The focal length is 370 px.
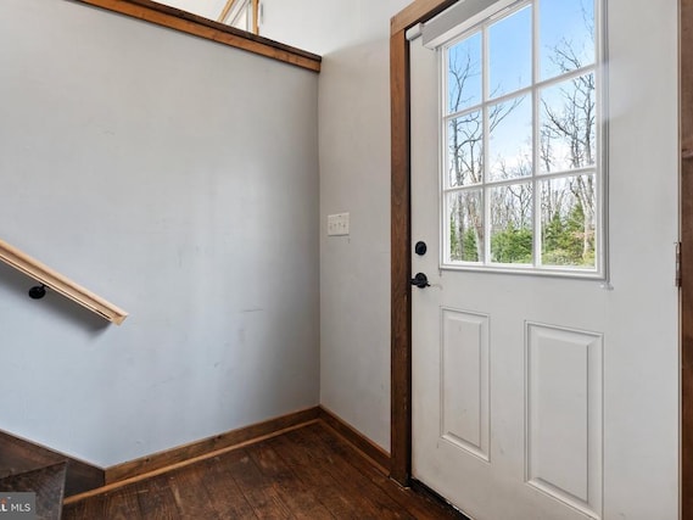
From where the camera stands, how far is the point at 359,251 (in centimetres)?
182

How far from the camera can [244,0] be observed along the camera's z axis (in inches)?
122

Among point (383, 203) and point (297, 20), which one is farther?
point (297, 20)

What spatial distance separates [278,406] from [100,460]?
0.81 m

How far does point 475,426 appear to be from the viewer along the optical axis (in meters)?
1.33

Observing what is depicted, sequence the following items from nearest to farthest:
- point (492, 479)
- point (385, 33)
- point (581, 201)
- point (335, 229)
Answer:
point (581, 201), point (492, 479), point (385, 33), point (335, 229)

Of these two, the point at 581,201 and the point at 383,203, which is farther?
the point at 383,203

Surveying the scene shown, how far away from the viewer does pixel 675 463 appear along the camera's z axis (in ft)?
2.89

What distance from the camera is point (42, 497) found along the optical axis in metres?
1.27

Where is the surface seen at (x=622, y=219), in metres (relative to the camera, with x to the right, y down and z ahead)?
(0.70, -0.10, 0.95)

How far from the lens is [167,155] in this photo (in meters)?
1.65

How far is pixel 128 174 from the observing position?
1.57 metres

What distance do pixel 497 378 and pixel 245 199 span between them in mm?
1388

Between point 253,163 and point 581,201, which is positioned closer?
point 581,201

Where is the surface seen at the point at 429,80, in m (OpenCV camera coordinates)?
(0.32, -0.69, 1.44)

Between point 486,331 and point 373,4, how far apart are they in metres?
1.53

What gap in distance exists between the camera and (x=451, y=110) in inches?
54.8

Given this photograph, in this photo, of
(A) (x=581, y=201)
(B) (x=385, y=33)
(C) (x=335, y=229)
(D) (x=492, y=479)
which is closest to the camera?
(A) (x=581, y=201)

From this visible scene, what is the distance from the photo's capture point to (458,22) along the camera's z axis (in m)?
1.31

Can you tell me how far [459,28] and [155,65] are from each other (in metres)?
1.28

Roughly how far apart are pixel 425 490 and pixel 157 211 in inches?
64.4

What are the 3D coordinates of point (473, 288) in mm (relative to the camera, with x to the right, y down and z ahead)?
(446, 99, 1321)

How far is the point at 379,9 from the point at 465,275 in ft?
4.15
